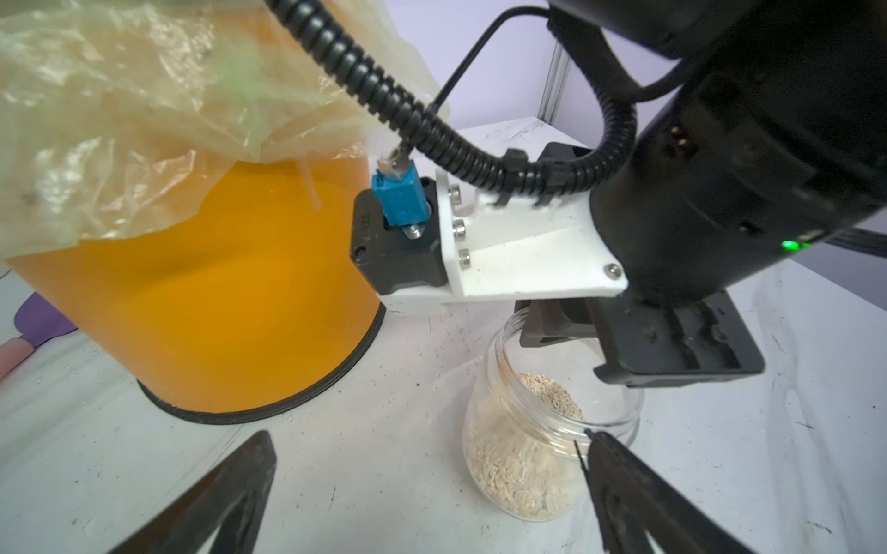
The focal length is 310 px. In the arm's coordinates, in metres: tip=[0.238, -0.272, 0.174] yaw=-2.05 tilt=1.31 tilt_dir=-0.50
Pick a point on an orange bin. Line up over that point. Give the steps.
Orange bin: at (232, 304)
Where the gripper would land: (421, 551)
Offset right in the image ≈ -0.111 m
Offset up in the image ≈ 0.080 m
Image right, in the arm's axes = (cos(yaw), sin(yaw)) = (cos(-2.05), sin(-2.05)) = (-0.461, -0.887)
Image up, in the arm's axes = (-sin(yaw), cos(yaw)) = (0.887, -0.461)
Move = offset right × image right + offset up × image up = -0.111 × (-0.461, -0.887) + 0.080 × (0.887, -0.461) = (0.122, 0.062) m
Target = tip + move = (0.238, -0.272) + (0.122, 0.062) = (0.360, -0.210) m
Length of the move = √(0.122² + 0.062²) = 0.137 m
Already lined up (within 0.02 m)? 0.137 ≥ 0.02, so no
